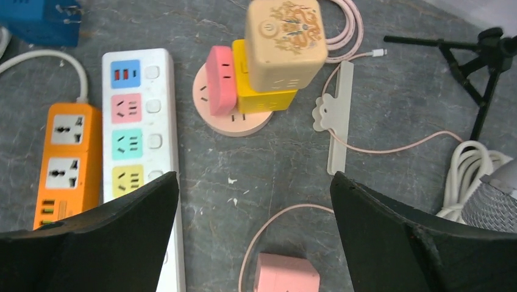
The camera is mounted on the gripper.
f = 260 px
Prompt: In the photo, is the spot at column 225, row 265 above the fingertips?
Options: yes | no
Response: no

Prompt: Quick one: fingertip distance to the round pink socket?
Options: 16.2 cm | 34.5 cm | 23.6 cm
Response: 16.2 cm

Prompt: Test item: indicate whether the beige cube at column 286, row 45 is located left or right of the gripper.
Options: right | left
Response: right

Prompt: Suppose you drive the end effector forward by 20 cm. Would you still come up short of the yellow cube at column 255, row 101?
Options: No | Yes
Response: No

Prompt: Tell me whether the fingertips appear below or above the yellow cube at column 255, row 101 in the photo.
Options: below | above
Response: below

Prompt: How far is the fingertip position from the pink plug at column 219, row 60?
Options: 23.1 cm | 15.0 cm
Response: 15.0 cm

